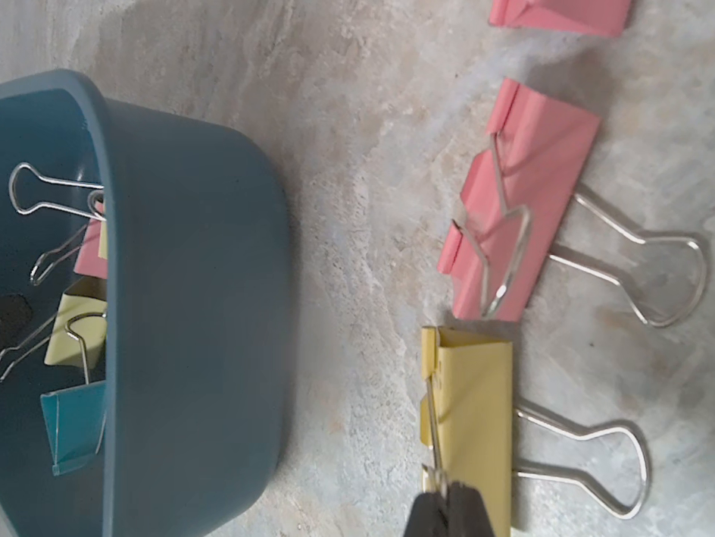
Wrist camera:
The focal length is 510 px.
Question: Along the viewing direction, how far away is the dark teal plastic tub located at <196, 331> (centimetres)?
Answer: Depth: 16.5 centimetres.

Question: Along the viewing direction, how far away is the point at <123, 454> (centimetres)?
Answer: Depth: 15.3 centimetres.

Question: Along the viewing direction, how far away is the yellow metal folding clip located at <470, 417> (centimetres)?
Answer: Depth: 12.6 centimetres.

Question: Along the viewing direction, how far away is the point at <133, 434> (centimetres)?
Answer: Depth: 15.5 centimetres.

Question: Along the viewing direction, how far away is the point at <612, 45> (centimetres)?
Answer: Depth: 10.4 centimetres.

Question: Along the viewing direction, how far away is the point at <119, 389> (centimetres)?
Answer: Depth: 14.9 centimetres.

